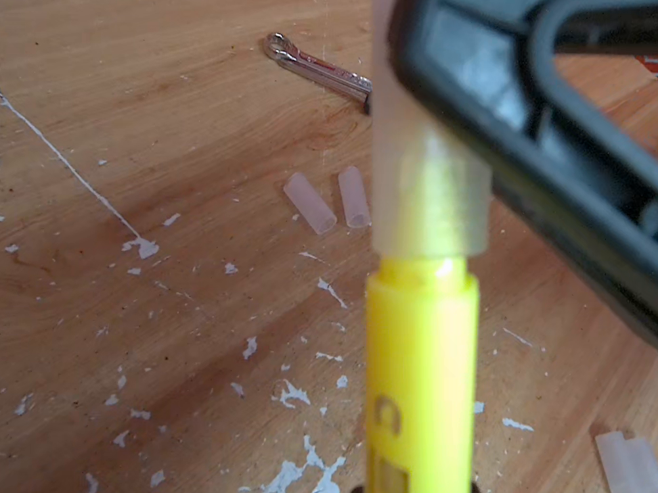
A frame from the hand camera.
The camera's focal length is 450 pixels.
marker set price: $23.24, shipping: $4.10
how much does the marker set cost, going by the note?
$23.24

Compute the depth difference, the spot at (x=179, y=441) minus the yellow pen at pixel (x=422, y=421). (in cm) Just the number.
16.3

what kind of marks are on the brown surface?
wood grain with pale chips and scratches

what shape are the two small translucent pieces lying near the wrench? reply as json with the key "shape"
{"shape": "cylinder"}

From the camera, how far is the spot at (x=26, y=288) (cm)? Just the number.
24.4

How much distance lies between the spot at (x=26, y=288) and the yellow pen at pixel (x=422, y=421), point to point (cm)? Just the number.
24.3

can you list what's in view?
there's a yellow marker with a translucent cap or sleeve, a wrench, some small translucent tubes and a black gripper part over a worn wooden surface.

